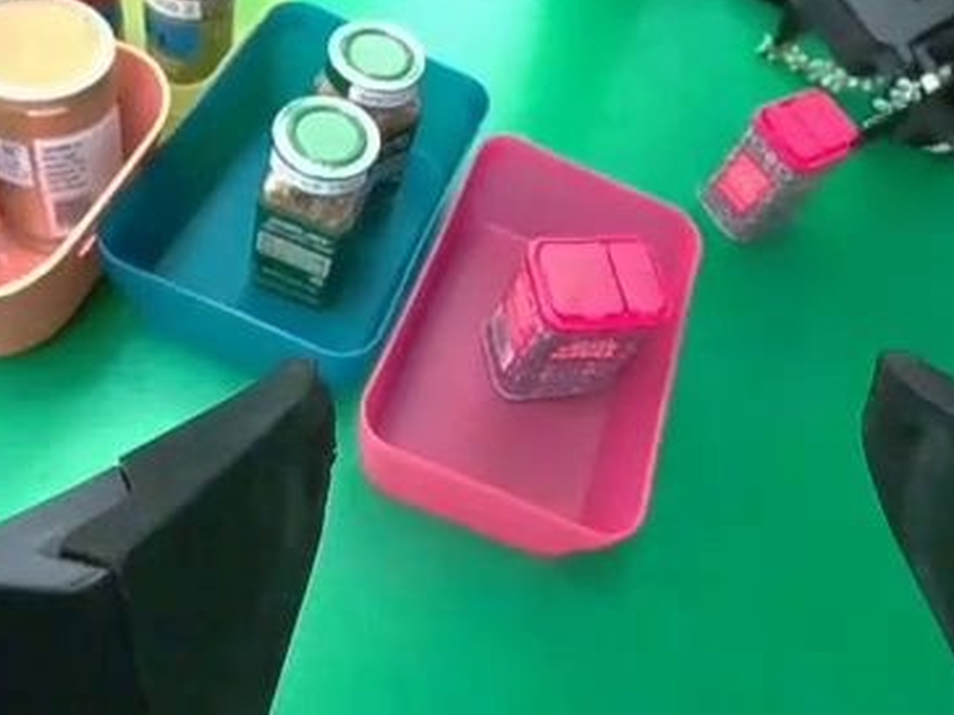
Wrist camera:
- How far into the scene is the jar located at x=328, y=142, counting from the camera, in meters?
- Estimated at 0.356 m.
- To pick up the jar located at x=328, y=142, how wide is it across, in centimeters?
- Probably around 4.3 cm.
